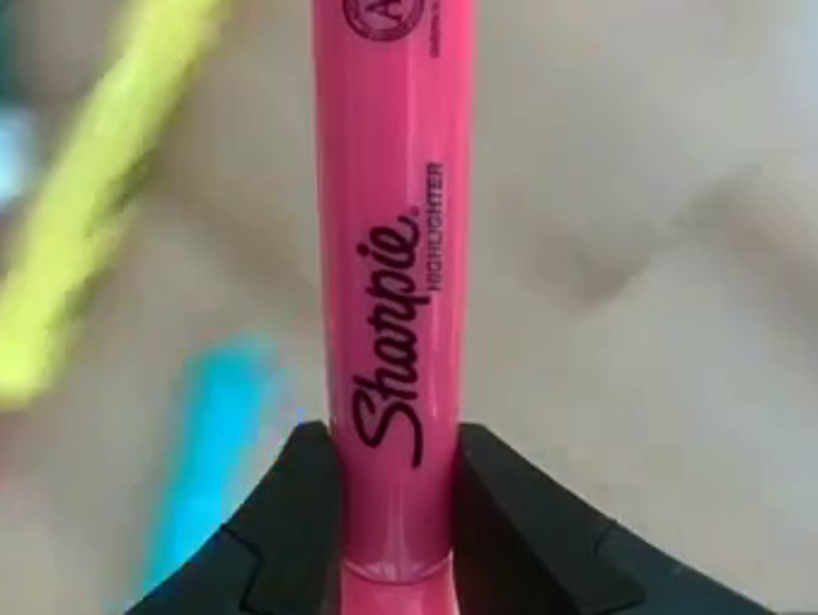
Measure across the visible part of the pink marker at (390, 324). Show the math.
Real span: about 1.5 cm
Endpoints: (327, 324), (463, 324)
Span in pixels = 463 - 327 = 136 px
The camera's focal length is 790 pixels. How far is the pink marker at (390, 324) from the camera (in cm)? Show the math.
Depth = focal length * real span / span in pixels = 790 * 1.5 / 136 = 8.7 cm
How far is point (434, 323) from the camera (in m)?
0.087
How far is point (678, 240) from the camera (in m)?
0.175
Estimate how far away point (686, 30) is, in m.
0.166
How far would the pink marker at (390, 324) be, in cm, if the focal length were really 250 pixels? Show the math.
Depth = focal length * real span / span in pixels = 250 * 1.5 / 136 = 2.8 cm
